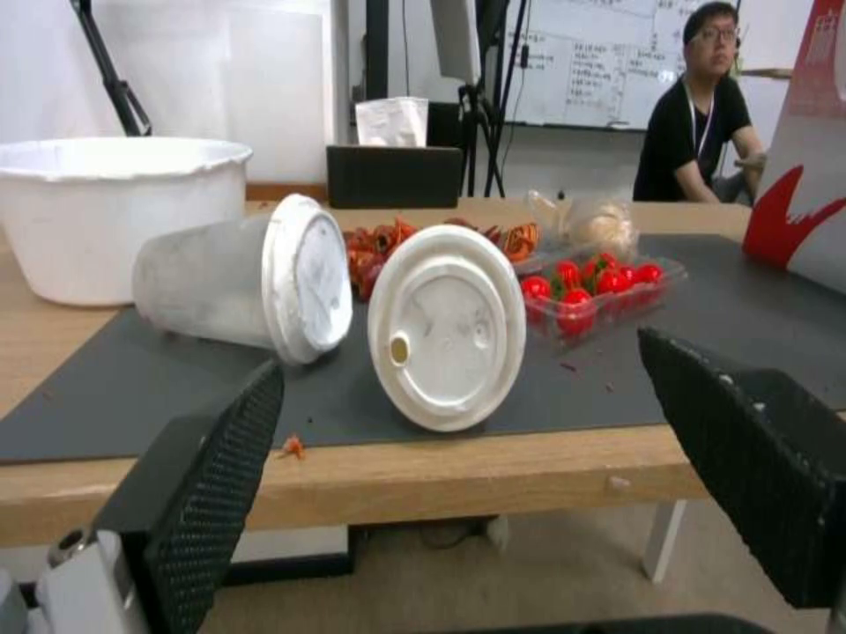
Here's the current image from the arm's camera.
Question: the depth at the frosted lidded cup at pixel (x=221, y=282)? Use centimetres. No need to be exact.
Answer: That's 28cm.

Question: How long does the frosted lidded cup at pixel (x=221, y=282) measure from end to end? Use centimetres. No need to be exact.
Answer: Roughly 16cm at its longest.

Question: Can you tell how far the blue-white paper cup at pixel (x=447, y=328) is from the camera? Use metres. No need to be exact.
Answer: 0.23m from the camera.

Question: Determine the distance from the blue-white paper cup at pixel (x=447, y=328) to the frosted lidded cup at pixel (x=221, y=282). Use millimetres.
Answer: I get 156mm.

